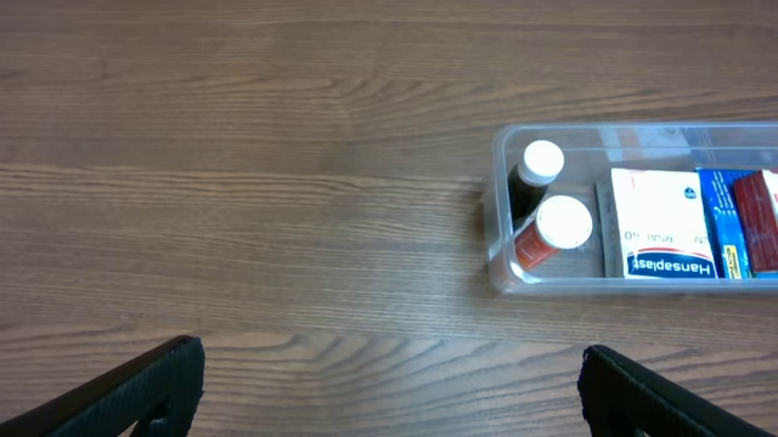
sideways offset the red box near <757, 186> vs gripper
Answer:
Right 31.7 cm
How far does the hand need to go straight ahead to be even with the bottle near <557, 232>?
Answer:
Around 14.6 cm
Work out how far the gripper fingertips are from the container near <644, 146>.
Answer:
Around 34.6 cm
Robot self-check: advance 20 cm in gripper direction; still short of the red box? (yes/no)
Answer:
Yes
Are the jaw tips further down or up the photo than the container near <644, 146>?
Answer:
Down
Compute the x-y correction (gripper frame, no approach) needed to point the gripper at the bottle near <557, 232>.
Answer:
Right 10.4 cm, down 4.3 cm
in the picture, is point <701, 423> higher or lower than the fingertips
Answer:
Lower
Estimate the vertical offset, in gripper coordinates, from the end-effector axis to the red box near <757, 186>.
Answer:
Down 5.0 cm
